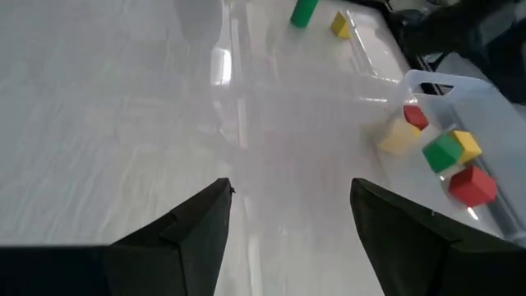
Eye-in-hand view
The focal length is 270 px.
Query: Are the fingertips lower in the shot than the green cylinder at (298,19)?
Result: yes
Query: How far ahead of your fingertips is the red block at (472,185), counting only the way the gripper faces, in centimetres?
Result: about 16.7 cm
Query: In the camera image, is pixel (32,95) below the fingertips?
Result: no
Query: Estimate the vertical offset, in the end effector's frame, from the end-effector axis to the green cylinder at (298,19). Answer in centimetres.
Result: 9.9 cm up
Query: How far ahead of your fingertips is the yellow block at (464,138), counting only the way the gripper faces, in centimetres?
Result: about 22.1 cm
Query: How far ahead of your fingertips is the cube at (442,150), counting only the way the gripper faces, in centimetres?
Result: about 20.0 cm
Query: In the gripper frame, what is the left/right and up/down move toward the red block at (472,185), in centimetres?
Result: 22.3 cm right, then 8.7 cm down
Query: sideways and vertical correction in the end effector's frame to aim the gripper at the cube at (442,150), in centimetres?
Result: 20.4 cm right, then 5.9 cm down
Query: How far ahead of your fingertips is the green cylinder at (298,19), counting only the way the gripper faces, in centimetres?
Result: about 38.1 cm
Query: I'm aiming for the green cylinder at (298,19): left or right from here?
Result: right
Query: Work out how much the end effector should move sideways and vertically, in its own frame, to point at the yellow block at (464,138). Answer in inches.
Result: 9.6 in right, then 2.0 in down
